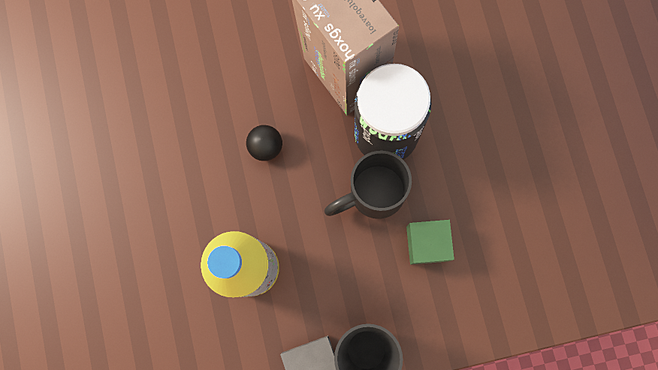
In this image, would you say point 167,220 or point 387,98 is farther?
point 167,220

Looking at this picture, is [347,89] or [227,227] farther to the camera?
[227,227]

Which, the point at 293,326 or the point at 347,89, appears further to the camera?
the point at 293,326

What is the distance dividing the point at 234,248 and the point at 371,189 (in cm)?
21.1

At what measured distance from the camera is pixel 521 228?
2.471ft

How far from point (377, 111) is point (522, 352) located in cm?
33.0

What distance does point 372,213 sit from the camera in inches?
28.31

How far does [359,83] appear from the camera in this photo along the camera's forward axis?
0.693 meters

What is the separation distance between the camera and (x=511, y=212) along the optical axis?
757mm

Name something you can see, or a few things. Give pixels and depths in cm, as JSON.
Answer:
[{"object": "box", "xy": [345, 40], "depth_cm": 60.6}, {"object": "cup", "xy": [368, 351], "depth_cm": 73.3}, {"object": "ball", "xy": [264, 142], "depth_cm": 73.8}, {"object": "bottle", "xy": [239, 265], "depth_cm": 59.3}]

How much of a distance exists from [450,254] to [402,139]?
150 mm

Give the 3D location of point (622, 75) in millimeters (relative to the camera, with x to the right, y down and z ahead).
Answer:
(356, -133, 779)

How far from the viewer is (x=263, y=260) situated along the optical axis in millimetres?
639

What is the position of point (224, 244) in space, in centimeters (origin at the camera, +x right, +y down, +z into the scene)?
(-10.2, 5.8, 62.3)

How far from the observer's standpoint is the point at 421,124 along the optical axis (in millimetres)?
644

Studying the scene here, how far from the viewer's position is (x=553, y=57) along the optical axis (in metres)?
0.785

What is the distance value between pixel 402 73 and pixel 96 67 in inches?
15.90

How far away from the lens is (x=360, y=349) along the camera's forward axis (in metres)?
0.734
